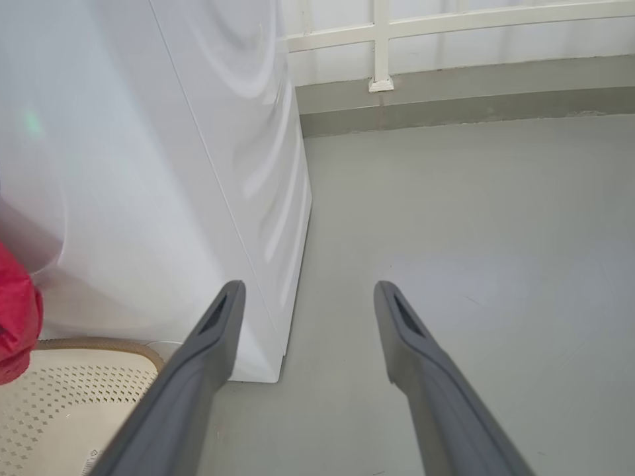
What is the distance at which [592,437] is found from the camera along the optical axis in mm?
348

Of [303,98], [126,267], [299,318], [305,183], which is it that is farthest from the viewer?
[303,98]

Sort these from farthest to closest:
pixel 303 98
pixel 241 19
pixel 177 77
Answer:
pixel 303 98
pixel 241 19
pixel 177 77

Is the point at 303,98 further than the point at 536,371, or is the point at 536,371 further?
the point at 303,98

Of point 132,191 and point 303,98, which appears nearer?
point 132,191

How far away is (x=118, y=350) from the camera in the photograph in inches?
14.18

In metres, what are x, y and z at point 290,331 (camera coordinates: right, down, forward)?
(-0.043, 0.150, 0.507)

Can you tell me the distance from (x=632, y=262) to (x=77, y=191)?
0.734m

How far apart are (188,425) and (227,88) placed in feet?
0.978

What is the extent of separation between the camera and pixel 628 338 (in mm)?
429

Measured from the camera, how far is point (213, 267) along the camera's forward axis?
266mm

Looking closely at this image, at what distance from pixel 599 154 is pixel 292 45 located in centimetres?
83.2

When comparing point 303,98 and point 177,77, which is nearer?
point 177,77

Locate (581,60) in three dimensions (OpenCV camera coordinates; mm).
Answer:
(767, -517, 998)

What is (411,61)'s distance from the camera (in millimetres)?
1102

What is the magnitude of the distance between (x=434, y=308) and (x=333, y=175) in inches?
17.94

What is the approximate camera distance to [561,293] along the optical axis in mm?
497

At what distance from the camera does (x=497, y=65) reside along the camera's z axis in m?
1.062

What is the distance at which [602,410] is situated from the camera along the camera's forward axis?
36.8 cm

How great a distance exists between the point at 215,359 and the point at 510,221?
680 mm

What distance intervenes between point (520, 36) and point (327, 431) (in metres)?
1.202

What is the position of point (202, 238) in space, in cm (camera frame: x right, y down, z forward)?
(-8.8, 0.0, 24.5)

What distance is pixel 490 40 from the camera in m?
1.039
